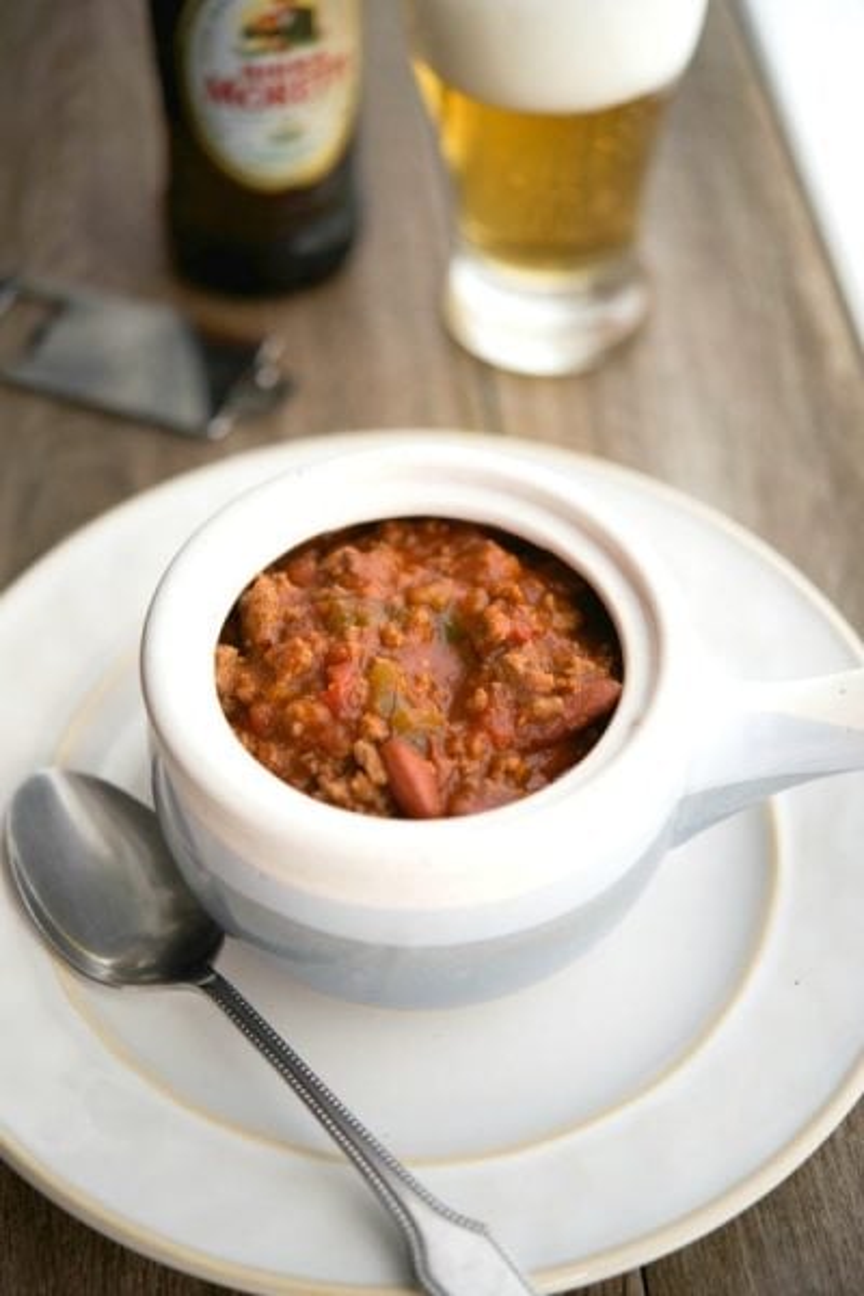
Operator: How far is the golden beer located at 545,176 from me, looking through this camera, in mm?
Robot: roughly 768 millimetres
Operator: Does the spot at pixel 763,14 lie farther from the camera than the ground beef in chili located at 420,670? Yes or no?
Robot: yes
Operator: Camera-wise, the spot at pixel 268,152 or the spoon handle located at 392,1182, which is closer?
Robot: the spoon handle located at 392,1182
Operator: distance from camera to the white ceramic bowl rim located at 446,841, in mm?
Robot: roughly 517 millimetres
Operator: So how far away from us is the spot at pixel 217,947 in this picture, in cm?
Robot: roughly 58.6 centimetres
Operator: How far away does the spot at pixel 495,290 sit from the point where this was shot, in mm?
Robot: roughly 816 millimetres
